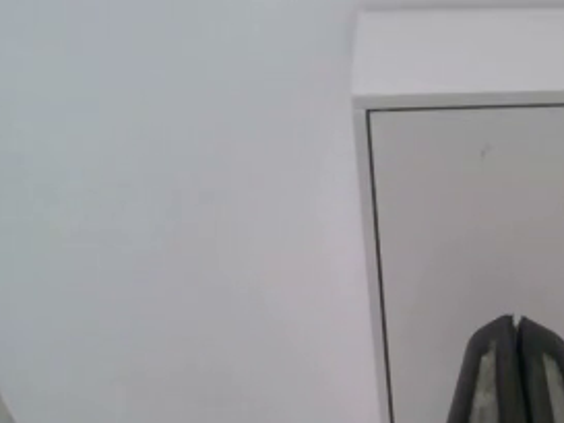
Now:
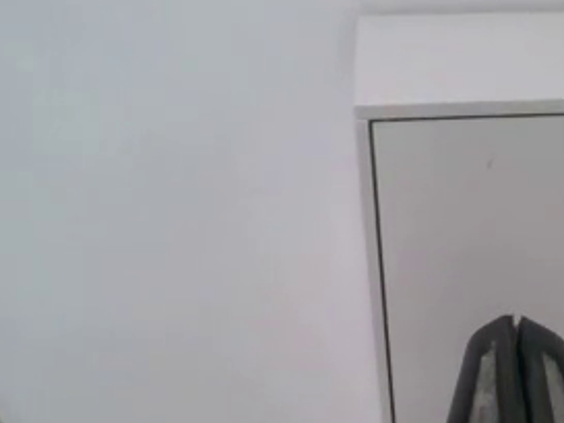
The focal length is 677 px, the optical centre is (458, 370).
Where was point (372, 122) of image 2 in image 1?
[370, 112]
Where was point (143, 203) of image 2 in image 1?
[147, 195]
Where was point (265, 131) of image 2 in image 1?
[266, 124]
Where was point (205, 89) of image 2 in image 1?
[208, 83]
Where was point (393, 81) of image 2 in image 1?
[389, 74]
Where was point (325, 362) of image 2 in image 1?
[325, 352]
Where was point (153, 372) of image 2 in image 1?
[157, 362]
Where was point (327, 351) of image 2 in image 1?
[327, 342]
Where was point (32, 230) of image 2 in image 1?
[38, 221]
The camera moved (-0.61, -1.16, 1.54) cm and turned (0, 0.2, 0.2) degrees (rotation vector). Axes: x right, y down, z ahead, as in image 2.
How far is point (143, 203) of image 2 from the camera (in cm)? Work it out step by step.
Same point in image 1: (147, 195)
Lens distortion: small
With the camera's turn undone = (147, 195) rotated by (0, -0.2, -0.2) degrees = (144, 196)
Parallax in y = 196 - 203 = -7 px, too small to triangulate
Estimated depth ≈ 71.2 cm
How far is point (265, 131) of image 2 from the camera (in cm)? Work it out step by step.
Same point in image 1: (266, 124)
Lens distortion: small
With the camera's turn undone = (266, 124) rotated by (0, -0.2, -0.2) degrees = (263, 124)
Parallax in y = 124 - 131 = -7 px, too small to triangulate
Estimated depth ≈ 67.9 cm
